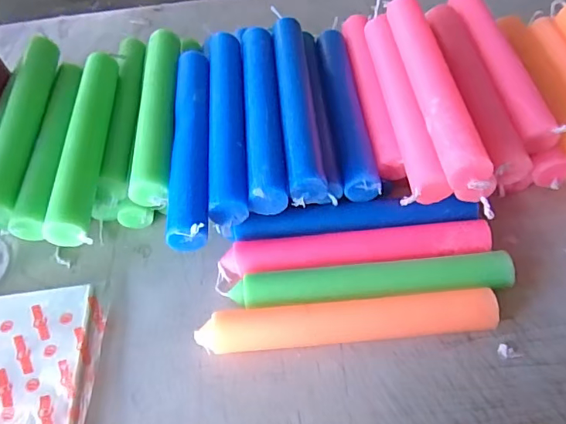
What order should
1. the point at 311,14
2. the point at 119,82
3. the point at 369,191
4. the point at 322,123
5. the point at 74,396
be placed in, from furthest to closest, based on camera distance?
the point at 311,14
the point at 119,82
the point at 322,123
the point at 369,191
the point at 74,396

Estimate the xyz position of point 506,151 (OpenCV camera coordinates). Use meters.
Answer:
(0.156, -0.042, 0.334)

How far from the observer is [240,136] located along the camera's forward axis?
1.223 ft

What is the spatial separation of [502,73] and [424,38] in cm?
6.8

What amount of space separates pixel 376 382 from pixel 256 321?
0.299 feet

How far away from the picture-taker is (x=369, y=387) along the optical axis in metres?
0.319

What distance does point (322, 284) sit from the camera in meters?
0.349

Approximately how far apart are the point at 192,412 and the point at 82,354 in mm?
93

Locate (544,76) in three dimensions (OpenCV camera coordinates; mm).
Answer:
(231, -119, 420)

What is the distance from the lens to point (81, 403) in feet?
1.053

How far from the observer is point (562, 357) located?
31.9cm

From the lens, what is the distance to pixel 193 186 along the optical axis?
0.346m

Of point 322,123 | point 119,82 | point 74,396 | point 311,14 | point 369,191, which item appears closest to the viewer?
point 74,396

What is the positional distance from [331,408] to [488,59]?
30.1 centimetres

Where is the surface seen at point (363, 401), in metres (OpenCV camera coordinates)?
(0.053, 0.126, 0.314)

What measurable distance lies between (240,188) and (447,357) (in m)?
0.184

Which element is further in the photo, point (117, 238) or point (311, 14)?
point (311, 14)

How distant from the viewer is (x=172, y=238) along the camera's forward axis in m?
0.324

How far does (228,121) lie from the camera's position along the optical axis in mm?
382

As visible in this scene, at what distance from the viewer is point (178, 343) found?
1.144ft

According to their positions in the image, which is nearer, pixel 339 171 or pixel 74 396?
pixel 74 396

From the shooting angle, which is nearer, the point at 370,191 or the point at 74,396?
the point at 74,396

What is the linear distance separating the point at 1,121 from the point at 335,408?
0.361 meters
